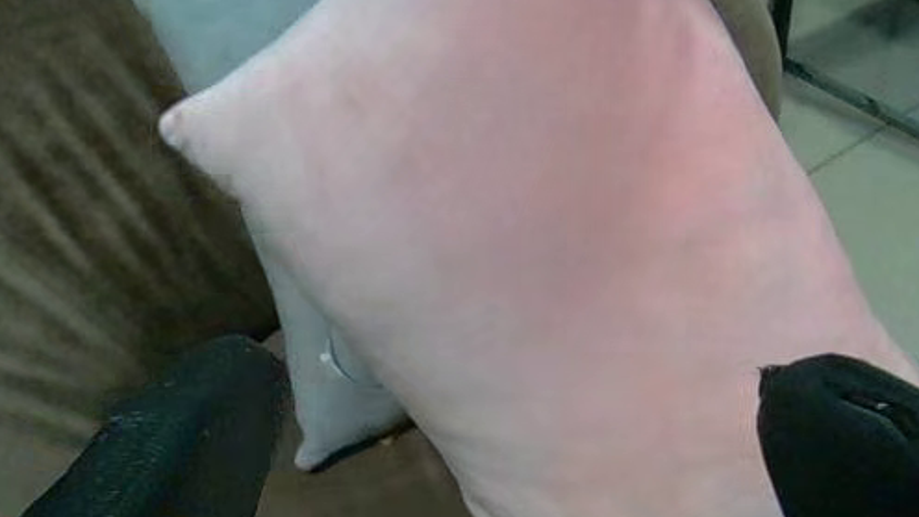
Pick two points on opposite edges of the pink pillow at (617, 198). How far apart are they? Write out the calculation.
Actual size ≈ 23.8 cm
Endpoints: (378, 373), (757, 96)
Size in pixels = √((757 - 378)² + (373 - 96)²) = 469 px
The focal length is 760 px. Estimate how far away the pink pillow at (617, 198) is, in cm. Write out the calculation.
Depth = focal length × actual size / size in pixels = 760 × 23.8 / 469 = 38.6 cm
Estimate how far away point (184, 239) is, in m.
0.65
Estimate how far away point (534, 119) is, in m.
0.35
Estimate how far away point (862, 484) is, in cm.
7.9
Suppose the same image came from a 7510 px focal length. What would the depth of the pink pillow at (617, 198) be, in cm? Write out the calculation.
Depth = focal length × actual size / size in pixels = 7510 × 23.8 / 469 = 381.1 cm
